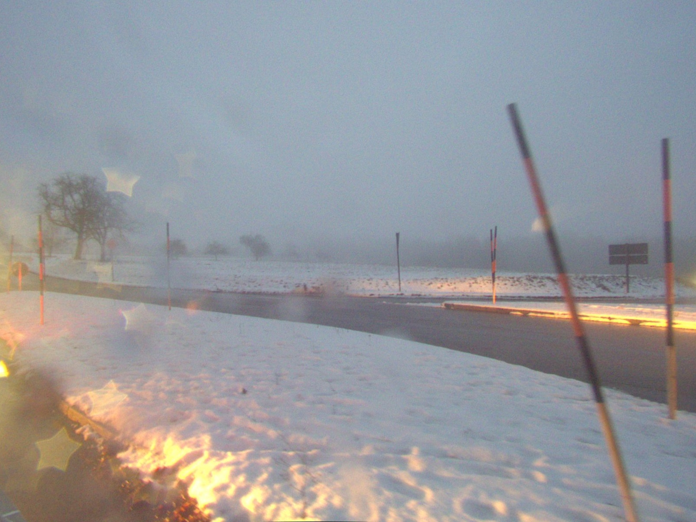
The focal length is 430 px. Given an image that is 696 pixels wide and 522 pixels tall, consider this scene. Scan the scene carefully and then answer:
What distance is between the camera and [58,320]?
29.8ft

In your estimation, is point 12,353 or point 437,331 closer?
point 12,353

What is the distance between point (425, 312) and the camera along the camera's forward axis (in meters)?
12.6

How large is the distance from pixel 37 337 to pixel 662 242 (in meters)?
8.91

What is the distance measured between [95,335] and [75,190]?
45.3 meters

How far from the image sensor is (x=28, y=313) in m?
10.4

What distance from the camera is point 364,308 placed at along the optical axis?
44.0 ft

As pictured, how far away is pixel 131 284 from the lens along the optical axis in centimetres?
2902

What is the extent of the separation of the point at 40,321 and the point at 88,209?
36.4m

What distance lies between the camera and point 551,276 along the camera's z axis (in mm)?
31321

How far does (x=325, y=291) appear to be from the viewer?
19896 mm

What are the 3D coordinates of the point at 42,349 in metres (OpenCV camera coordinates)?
(-4.91, 1.40, 6.68)

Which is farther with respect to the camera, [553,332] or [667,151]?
[553,332]

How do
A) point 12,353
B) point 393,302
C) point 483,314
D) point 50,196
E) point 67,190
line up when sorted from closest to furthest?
point 12,353 < point 483,314 < point 393,302 < point 67,190 < point 50,196

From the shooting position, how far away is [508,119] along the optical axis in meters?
2.36

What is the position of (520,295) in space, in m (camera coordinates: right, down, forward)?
(8.91, 1.71, 23.10)

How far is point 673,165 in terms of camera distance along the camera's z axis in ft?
11.9

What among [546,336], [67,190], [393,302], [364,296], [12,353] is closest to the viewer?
[12,353]

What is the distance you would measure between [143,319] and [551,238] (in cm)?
872

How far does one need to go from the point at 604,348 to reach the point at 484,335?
6.73ft

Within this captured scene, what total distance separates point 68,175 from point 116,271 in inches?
853

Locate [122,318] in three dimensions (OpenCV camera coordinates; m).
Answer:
(-4.96, 1.23, 9.26)

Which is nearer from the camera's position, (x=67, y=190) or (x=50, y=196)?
(x=67, y=190)
